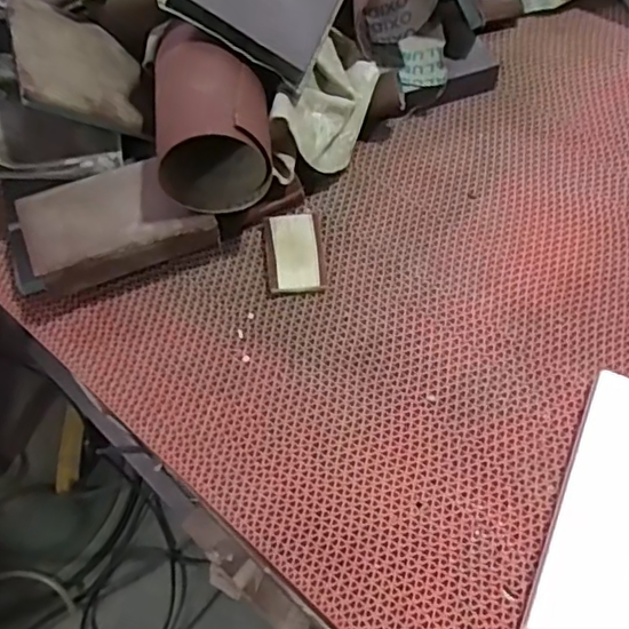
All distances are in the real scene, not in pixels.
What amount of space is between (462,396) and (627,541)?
11.6cm

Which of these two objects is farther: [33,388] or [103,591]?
[33,388]

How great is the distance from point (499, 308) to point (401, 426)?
0.107 m

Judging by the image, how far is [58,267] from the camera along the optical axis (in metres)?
0.408

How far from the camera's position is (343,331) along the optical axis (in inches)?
16.95

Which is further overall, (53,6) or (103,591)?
(103,591)

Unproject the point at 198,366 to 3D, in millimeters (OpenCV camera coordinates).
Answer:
(-73, 33, 418)

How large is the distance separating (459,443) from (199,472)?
152 millimetres

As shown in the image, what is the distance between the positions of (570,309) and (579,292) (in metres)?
0.015

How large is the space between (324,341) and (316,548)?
0.420 feet

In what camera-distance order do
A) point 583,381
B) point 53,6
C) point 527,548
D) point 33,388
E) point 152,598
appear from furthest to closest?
point 33,388, point 152,598, point 53,6, point 583,381, point 527,548

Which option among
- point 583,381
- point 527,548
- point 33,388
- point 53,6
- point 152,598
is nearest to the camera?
point 527,548

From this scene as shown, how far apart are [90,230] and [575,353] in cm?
31.6

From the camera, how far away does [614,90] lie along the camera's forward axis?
21.25 inches

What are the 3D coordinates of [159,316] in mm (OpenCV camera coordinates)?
(-102, 1, 437)

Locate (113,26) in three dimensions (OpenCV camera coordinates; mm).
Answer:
(-144, -206, 477)

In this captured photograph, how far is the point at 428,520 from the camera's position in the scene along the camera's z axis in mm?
367

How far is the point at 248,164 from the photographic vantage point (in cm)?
44.7

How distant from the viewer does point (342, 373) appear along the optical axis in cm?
41.4

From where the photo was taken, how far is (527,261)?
0.454m

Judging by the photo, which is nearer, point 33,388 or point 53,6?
point 53,6

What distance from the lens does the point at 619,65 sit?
55.3cm

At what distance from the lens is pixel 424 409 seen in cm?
40.0
